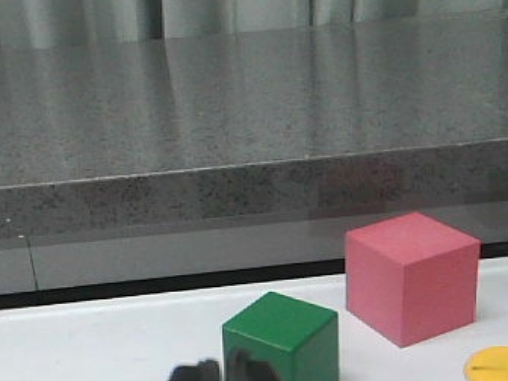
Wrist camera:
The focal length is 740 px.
Side to side, the width of the pink cube at <411, 265> is about 0.081 metres.
Measured from the camera, the green cube at <288, 333> is 0.404 metres away.
